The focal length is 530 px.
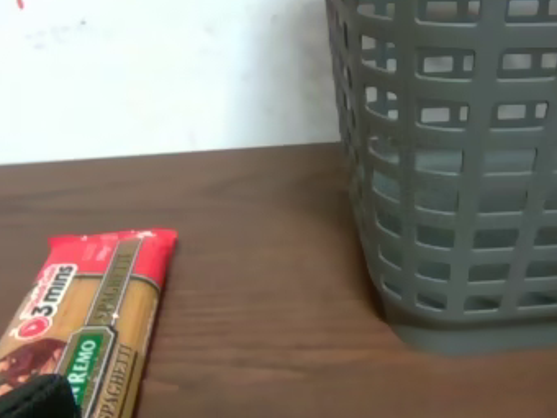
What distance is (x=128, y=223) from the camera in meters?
0.49

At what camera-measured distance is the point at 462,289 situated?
0.916ft

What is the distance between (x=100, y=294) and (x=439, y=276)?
21.6 cm

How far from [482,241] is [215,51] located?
39.4cm

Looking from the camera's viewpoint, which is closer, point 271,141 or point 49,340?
point 49,340

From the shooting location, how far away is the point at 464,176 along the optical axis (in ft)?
0.78

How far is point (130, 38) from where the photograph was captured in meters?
0.56

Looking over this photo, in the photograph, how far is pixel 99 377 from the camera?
0.30m

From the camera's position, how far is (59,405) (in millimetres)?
95

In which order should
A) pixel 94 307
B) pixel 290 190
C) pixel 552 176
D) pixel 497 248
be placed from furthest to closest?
1. pixel 290 190
2. pixel 94 307
3. pixel 497 248
4. pixel 552 176

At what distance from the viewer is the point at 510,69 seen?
0.21m

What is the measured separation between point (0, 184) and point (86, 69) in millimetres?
146

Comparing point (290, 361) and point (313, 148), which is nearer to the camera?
point (290, 361)

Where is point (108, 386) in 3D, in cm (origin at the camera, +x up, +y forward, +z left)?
(-9.5, 29.4, 9.0)

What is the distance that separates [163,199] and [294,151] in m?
0.16

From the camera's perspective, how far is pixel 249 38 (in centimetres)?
56.6

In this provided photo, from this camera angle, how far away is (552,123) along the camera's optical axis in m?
0.22

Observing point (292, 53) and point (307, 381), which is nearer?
point (307, 381)

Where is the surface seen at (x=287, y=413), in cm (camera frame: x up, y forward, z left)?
(-11.4, 29.5, -0.6)

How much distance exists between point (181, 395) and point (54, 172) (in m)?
0.36

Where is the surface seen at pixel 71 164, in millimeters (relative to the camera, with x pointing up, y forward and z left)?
(48, 611, 224)

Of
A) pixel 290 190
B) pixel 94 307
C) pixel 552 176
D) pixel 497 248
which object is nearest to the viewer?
pixel 552 176

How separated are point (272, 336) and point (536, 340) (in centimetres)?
16.8
